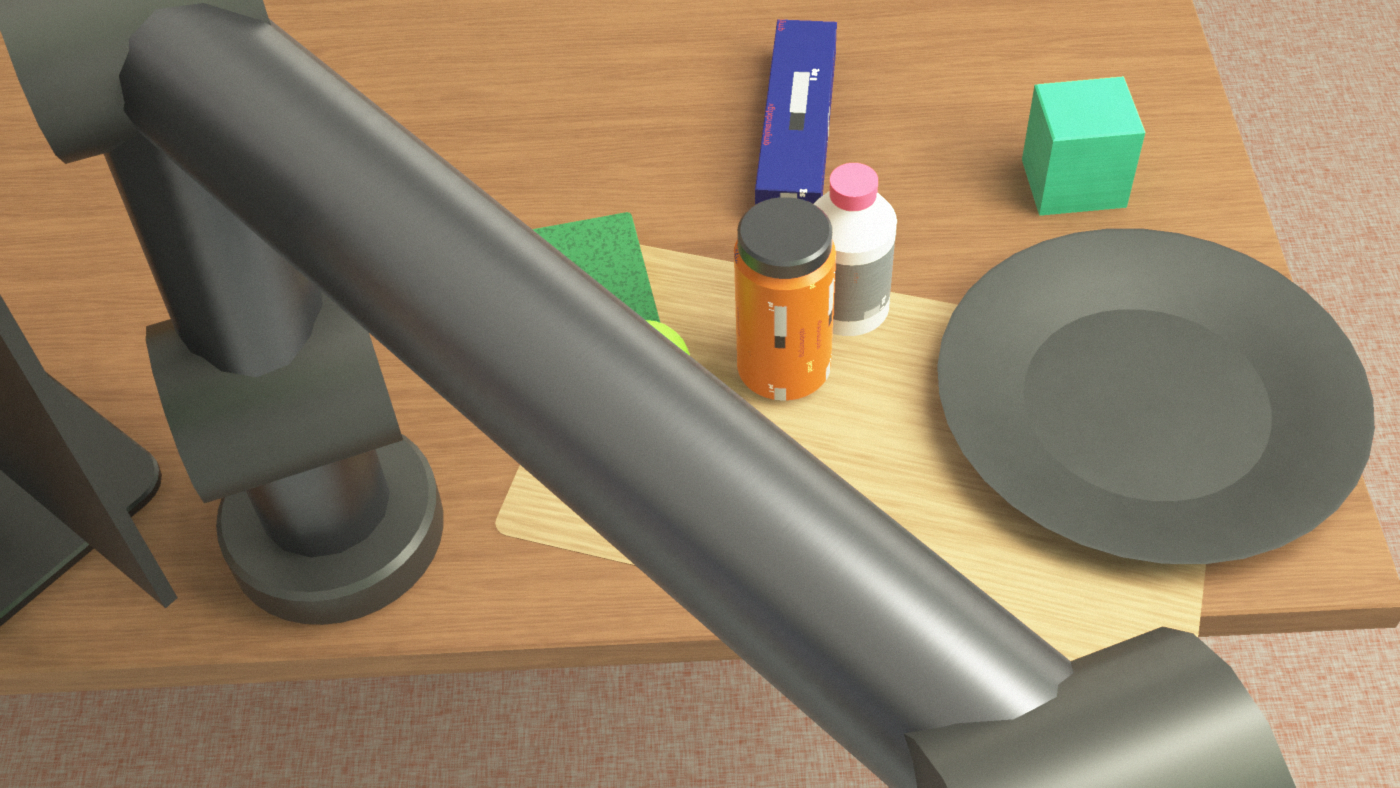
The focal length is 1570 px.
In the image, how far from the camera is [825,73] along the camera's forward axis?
1.169 meters

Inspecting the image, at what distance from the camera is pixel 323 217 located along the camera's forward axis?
2.122 ft

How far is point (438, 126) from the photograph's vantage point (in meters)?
1.200

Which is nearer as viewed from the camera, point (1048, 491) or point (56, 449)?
point (56, 449)

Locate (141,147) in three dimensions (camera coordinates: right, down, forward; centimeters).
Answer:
(-25.9, -11.4, 72.9)

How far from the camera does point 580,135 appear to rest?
3.897 ft

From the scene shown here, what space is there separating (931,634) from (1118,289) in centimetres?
56.9

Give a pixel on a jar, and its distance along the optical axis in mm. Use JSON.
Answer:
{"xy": [784, 297], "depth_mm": 937}

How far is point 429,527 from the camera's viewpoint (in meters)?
0.938

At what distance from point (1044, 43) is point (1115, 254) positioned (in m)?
0.244

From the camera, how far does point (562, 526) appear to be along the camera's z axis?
0.970m

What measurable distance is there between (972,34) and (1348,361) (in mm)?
409

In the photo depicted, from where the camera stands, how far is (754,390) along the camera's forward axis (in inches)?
40.16

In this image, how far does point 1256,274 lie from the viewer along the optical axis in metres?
1.048

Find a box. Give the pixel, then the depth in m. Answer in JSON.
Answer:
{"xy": [797, 111], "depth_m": 1.145}

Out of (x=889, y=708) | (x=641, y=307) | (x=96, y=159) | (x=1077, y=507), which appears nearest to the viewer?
(x=889, y=708)

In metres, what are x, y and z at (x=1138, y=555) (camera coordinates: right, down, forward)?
(0.255, 0.094, 0.915)

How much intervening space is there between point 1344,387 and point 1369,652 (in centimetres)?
95.2

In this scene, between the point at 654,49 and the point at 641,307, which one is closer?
the point at 641,307
